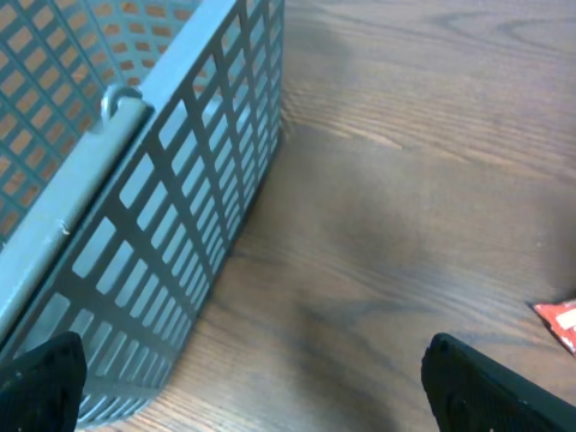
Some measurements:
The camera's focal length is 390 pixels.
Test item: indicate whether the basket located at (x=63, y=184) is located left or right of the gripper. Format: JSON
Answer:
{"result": "left"}
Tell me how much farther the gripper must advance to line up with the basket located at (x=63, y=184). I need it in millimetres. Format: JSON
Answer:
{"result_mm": 47}
